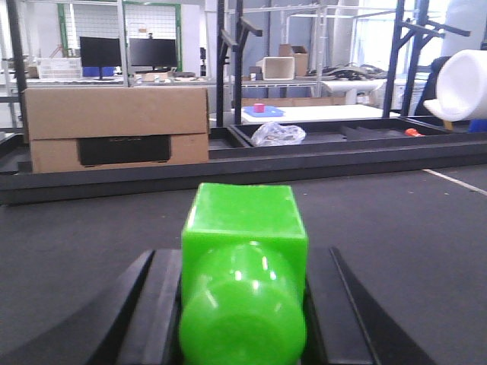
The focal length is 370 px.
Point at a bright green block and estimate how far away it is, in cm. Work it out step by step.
Position in the image: (243, 220)
Opposite edges: (182, 273), (305, 275)
Size in pixels = √((305 - 182)² + (275 - 273)²) = 123 px
Actual size ≈ 3.0 cm
Depth = focal length × actual size / size in pixels = 370 × 3.0 / 123 = 9.0 cm
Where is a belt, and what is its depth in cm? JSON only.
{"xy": [77, 236], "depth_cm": 79.0}
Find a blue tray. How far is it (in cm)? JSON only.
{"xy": [262, 112], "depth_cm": 239.6}
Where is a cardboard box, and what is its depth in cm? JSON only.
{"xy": [115, 125], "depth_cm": 96.8}
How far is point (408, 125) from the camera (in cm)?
210.3
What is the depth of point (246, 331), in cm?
7.9
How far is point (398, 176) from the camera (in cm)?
116.6
